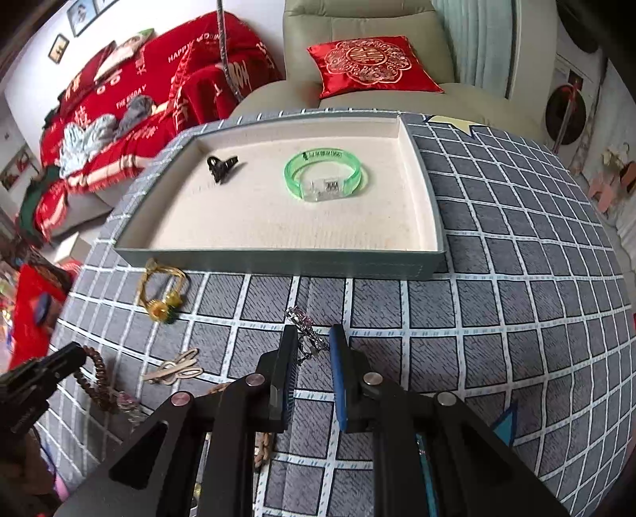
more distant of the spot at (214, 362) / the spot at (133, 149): spot at (133, 149)
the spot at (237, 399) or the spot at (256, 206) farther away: spot at (256, 206)
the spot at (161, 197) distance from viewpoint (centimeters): 24.8
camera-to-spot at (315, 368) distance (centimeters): 14.3
